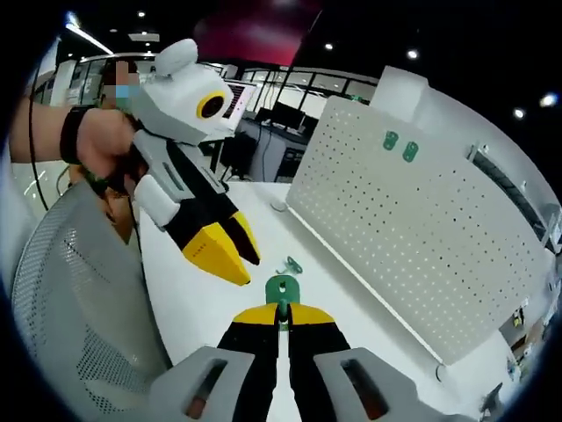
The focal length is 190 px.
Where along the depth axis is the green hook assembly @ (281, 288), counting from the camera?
That's 125 millimetres.

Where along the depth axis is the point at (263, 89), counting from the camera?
That's 4667 millimetres.

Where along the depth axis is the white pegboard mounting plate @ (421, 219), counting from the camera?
That's 299 millimetres.

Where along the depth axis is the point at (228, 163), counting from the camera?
That's 2621 millimetres.

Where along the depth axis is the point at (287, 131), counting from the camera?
That's 2724 millimetres.

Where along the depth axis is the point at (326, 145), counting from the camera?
That's 459 millimetres.

